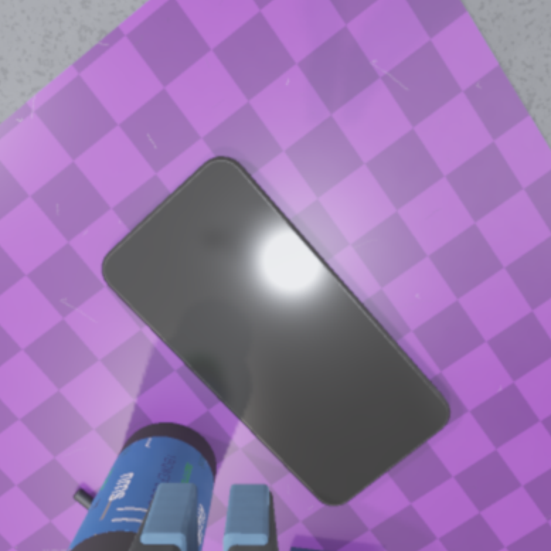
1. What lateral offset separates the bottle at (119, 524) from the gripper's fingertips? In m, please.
Left 0.041 m
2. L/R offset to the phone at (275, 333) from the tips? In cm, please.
Right 1.0 cm
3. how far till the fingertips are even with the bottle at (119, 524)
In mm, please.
78 mm
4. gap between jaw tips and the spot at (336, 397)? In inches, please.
6.2 in
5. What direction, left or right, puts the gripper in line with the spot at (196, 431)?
Left
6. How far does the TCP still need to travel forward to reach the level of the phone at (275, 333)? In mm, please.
149 mm
